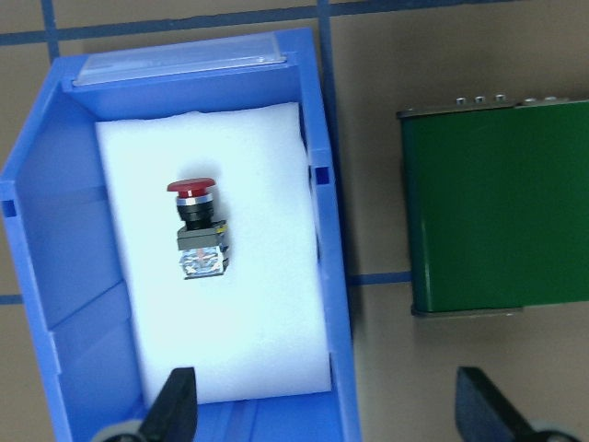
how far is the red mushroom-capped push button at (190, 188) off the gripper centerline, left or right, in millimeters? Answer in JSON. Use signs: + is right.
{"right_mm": -94}
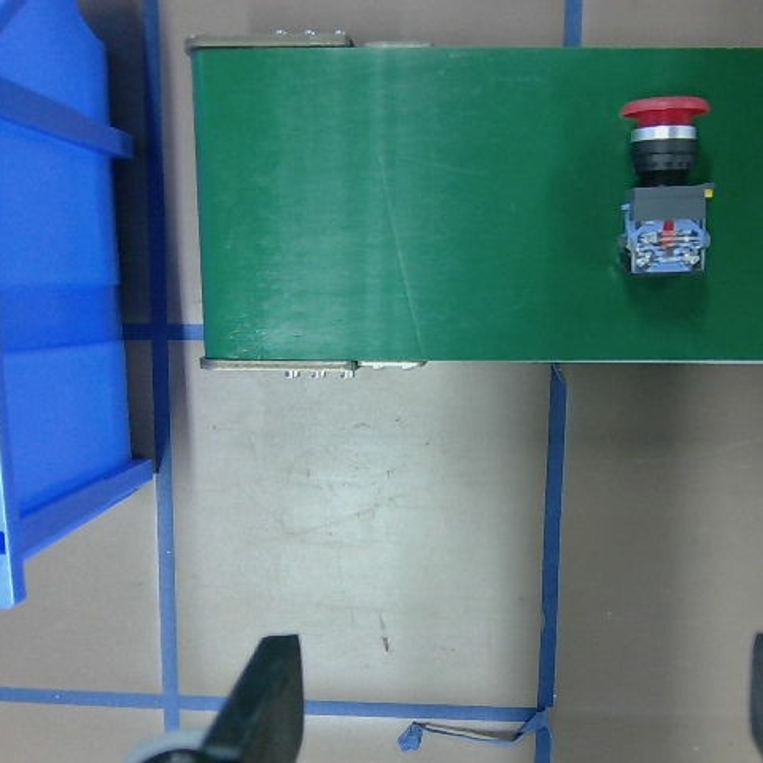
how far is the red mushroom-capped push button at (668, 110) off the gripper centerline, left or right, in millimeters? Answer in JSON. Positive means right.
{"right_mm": 71}
